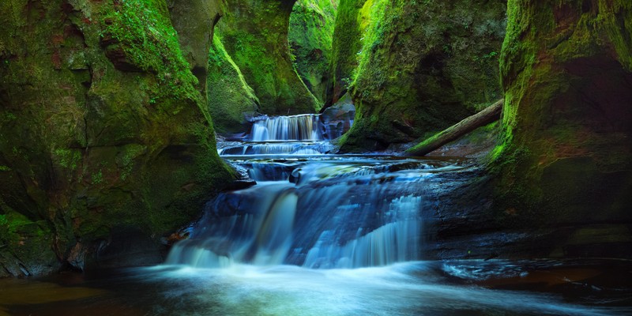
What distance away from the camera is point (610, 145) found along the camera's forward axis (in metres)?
4.83

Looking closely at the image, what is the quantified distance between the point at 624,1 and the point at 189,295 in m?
4.10

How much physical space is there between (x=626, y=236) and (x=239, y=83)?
1435 centimetres

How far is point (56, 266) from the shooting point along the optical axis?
4797 mm

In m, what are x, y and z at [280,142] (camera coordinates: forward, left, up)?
(13.02, 1.00, 0.43)

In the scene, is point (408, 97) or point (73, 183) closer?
point (73, 183)

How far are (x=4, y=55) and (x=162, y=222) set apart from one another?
7.69ft

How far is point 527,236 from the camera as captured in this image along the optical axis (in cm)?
491

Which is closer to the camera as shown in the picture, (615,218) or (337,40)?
(615,218)

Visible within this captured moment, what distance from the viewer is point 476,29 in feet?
35.4

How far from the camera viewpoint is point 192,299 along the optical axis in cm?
398

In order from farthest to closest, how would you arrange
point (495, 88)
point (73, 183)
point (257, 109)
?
point (257, 109) → point (495, 88) → point (73, 183)

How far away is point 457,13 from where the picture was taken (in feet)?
35.5

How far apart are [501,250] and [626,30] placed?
7.84ft

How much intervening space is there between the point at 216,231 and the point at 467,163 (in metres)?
3.74

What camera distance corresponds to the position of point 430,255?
4953 millimetres

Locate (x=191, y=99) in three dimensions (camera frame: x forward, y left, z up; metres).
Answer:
(5.73, 1.52, 0.71)

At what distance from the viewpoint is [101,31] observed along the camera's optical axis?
499 cm

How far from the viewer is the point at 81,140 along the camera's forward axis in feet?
15.9

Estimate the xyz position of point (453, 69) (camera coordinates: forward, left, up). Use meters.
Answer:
(10.76, -3.16, 2.03)

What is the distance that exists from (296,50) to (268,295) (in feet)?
93.2

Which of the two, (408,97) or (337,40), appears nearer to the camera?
(408,97)

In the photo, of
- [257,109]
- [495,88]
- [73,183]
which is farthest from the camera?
[257,109]
